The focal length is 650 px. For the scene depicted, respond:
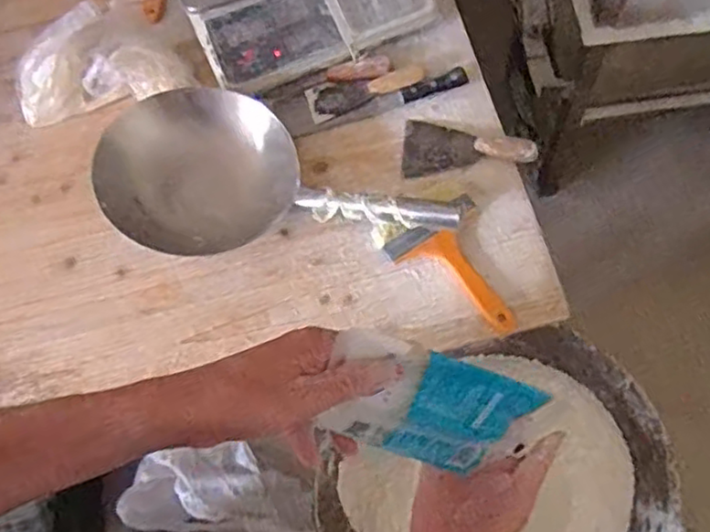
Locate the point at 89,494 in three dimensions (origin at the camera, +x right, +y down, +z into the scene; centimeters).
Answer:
(-47.3, 41.1, 125.2)

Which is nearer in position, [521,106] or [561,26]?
[561,26]

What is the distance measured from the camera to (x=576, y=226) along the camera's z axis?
1.601 m

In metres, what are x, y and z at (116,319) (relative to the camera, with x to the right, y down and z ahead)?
(-0.282, 0.064, 0.826)

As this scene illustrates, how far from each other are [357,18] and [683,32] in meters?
0.619

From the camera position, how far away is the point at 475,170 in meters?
0.838

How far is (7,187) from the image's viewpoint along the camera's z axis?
3.016ft

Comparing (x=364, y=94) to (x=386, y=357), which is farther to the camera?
(x=364, y=94)

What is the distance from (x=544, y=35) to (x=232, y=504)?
3.404 ft

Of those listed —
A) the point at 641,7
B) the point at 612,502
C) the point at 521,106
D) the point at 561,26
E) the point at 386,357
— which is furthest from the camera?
the point at 521,106

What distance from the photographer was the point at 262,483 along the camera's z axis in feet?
3.610

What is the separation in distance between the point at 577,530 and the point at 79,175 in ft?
2.794

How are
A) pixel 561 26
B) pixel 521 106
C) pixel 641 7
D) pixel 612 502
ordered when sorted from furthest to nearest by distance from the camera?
pixel 521 106 → pixel 561 26 → pixel 641 7 → pixel 612 502

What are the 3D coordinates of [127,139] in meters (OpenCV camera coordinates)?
(-0.266, -0.151, 0.811)

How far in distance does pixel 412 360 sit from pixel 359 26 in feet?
1.987

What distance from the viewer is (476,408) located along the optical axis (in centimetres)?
45.0

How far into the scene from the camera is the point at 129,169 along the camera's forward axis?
2.659 feet

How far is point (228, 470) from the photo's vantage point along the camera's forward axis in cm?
112.0

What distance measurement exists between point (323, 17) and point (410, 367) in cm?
61.1

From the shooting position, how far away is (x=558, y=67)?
123.6 centimetres

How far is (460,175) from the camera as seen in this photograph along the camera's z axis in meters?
0.840

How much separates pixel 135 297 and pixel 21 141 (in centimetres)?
29.2

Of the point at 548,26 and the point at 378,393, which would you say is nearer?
the point at 378,393
